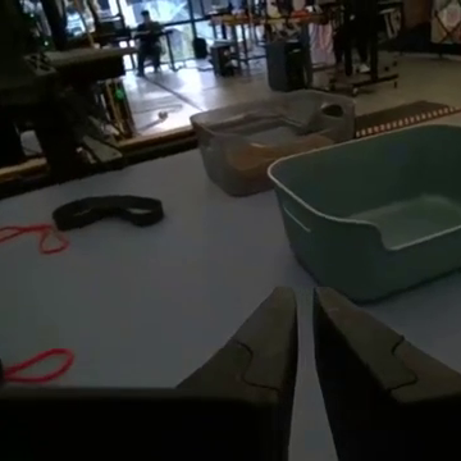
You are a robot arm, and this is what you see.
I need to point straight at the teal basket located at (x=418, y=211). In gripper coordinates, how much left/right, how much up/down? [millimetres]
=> 139 millimetres to the right, then 72 millimetres down
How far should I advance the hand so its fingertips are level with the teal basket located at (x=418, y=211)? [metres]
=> 0.306 metres
